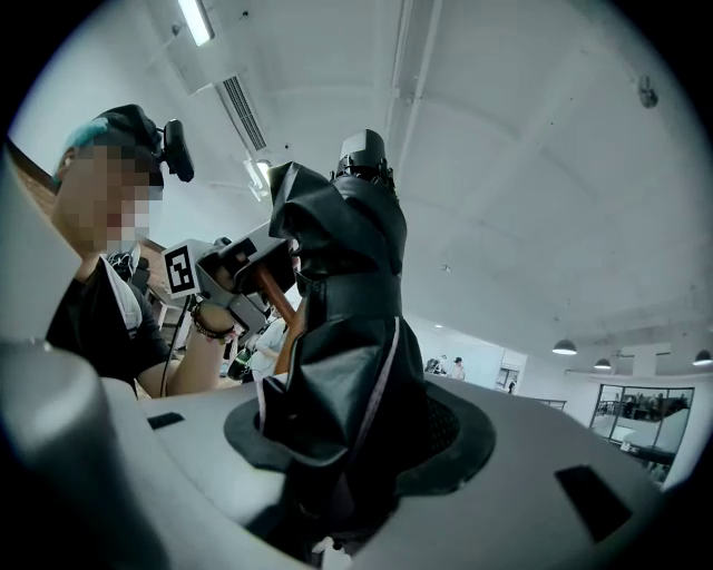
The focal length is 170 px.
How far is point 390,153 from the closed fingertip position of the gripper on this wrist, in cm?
219.5

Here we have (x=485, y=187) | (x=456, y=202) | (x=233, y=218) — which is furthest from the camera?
(x=233, y=218)

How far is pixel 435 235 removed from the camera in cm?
287.7

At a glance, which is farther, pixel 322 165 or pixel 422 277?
pixel 422 277

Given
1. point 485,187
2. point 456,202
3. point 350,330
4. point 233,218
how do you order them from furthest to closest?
point 233,218
point 456,202
point 485,187
point 350,330

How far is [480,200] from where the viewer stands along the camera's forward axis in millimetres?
1838

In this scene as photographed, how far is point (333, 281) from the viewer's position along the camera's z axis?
98 mm

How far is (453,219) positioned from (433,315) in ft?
6.877

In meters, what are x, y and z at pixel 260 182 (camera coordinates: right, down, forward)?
(-1.367, -1.448, 1.963)

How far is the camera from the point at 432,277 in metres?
3.372

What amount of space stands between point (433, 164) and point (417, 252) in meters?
1.889

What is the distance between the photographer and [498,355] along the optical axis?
4.065 m

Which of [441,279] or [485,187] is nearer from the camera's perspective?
[485,187]

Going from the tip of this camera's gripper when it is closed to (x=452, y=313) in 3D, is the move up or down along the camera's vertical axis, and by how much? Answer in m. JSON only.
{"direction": "down", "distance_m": 0.582}

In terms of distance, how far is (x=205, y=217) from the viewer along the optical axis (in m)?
2.409

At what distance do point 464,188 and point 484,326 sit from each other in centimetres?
302.0

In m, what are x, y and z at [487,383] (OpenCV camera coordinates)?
(3.767, 2.869, 3.737)

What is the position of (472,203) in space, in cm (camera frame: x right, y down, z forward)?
(160.1, -113.1, 193.1)

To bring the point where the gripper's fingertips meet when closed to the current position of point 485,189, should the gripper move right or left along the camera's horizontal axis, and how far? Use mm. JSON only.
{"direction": "right", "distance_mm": 1623}

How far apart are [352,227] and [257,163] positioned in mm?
2491

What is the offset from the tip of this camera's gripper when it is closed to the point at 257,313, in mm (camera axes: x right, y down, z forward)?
(-107, -20, 69)

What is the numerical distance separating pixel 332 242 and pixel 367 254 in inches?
0.85

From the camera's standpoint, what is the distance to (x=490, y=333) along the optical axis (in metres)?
3.211

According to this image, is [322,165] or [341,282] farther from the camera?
[322,165]

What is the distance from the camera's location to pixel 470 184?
5.555ft

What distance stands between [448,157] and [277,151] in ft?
7.661

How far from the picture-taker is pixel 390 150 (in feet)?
5.201
